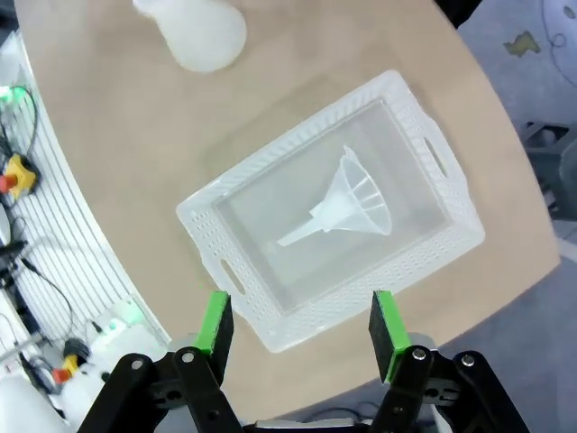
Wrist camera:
Query: Which of the spot at (480,253) and the spot at (548,127) is the camera farther from? Answer in JSON.
Result: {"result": "spot at (548,127)"}
Query: depth of the spot at (265,271)
Use centimeters. Answer in JSON.
Result: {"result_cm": 43.3}
Query: Depth estimate for the basket @ (203,238), please. Use centimeters. Answer in JSON.
Result: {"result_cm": 37.1}
Query: Estimate how far from the lens the funnel @ (347,203) is. Use centimeters. Answer in JSON.
Result: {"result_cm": 40.8}
